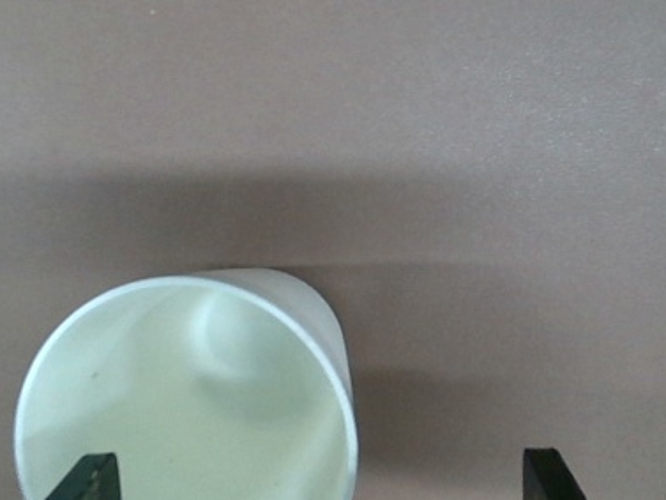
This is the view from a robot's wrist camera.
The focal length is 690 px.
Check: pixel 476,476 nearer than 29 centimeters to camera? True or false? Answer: True
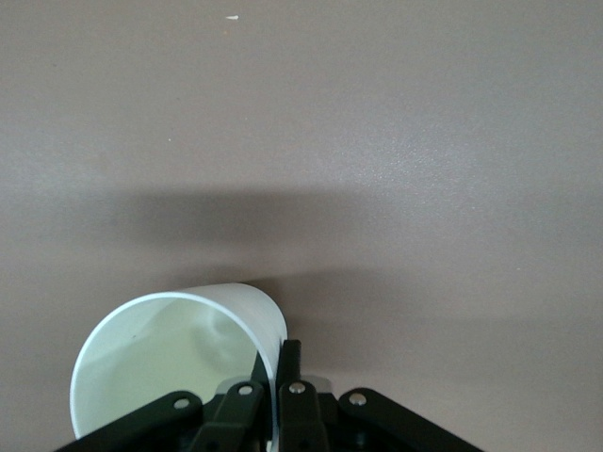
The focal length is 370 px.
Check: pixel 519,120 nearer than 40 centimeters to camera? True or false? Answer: True
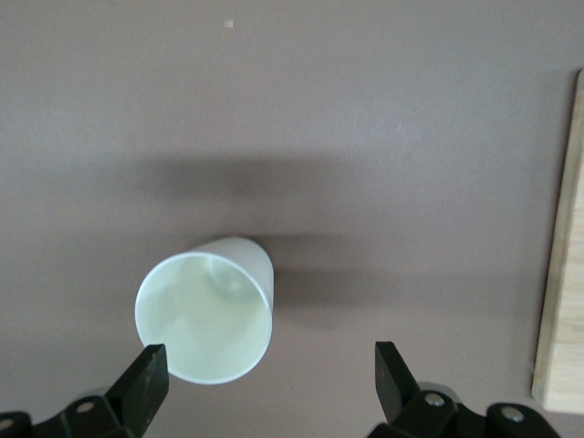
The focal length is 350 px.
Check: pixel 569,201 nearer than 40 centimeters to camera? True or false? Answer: True
